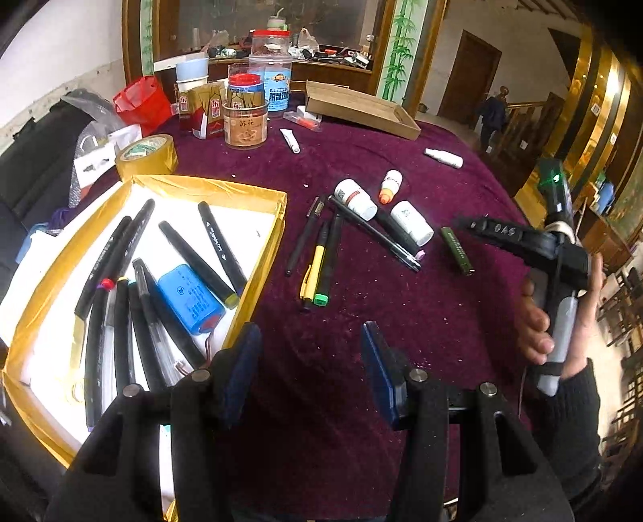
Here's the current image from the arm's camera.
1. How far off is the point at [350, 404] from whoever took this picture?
0.178m
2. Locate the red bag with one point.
[141, 102]
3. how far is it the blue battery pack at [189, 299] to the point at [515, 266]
0.470m
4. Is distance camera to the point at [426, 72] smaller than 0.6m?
no
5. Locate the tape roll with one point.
[147, 157]
